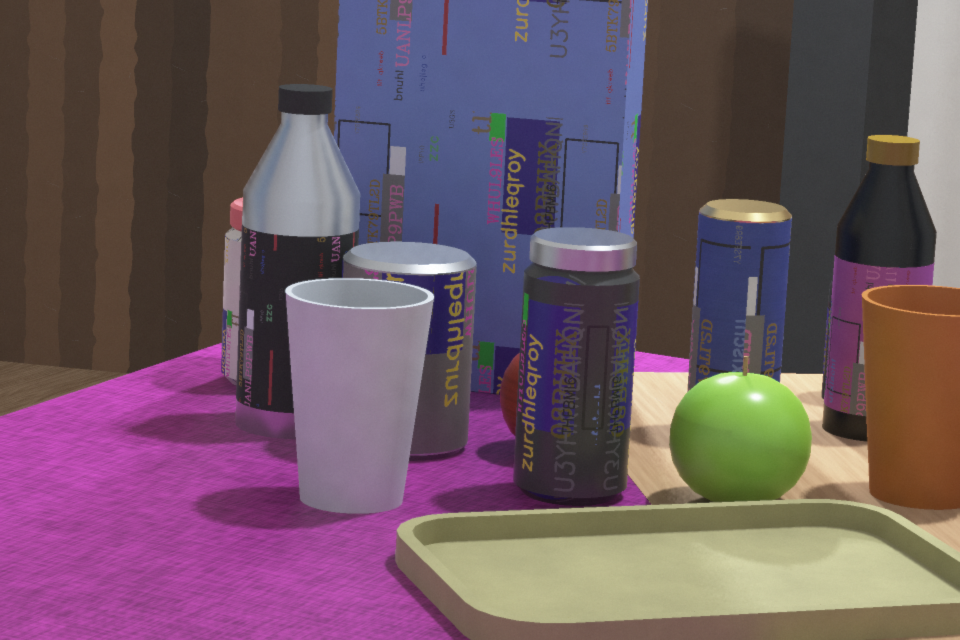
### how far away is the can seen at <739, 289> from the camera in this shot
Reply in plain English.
1.73 metres, roughly.

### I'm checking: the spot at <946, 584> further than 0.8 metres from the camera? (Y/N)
Y.

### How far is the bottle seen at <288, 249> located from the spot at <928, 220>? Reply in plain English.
My estimate is 0.37 metres.

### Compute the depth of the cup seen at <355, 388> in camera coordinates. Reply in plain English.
It's 1.55 metres away.

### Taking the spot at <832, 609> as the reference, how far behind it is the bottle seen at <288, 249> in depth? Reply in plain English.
My estimate is 0.30 metres.

